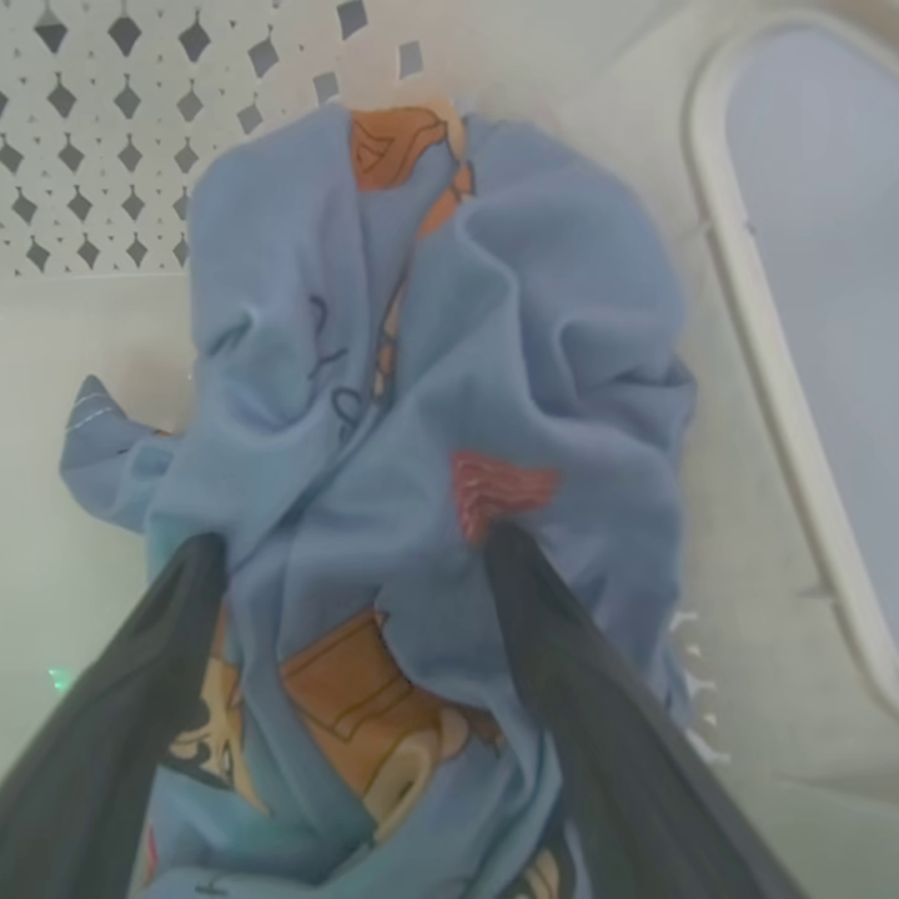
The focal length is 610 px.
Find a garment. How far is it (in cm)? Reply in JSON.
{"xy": [443, 382], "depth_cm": 8.5}
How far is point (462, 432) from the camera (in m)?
0.087
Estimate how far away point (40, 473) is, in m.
0.167
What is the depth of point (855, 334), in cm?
31.6
